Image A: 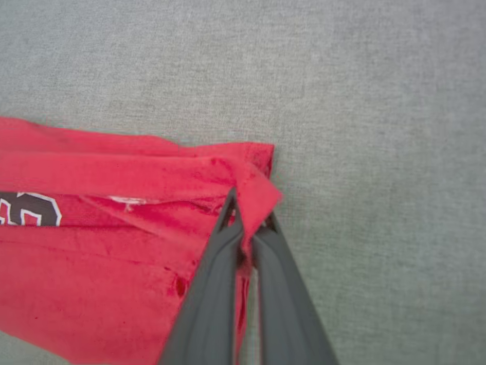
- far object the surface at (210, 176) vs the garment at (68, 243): the garment at (68, 243)
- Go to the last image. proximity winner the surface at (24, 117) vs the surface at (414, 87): the surface at (414, 87)
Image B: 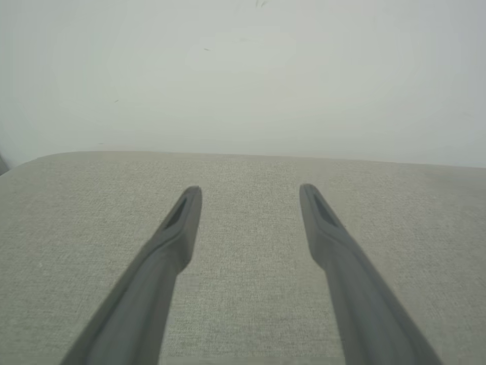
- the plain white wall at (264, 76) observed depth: 54.9 centimeters
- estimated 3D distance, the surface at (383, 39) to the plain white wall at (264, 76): 26.9 centimeters
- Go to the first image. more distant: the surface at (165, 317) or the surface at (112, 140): the surface at (112, 140)
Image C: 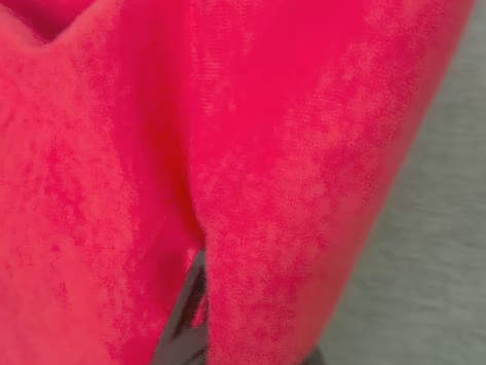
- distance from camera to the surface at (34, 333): 14.0 centimeters
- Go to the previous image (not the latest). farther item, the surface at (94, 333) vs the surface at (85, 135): the surface at (85, 135)
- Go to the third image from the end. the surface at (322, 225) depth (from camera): 14.0 centimeters
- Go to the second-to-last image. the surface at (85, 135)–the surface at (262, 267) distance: 61.6 centimeters
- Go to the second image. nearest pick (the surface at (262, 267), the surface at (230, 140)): the surface at (262, 267)
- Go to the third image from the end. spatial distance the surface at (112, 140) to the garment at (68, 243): 7.7 centimeters
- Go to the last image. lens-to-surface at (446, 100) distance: 12.4 centimeters
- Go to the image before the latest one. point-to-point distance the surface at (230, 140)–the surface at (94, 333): 59.6 centimeters
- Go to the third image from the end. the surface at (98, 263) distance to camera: 16.4 centimeters
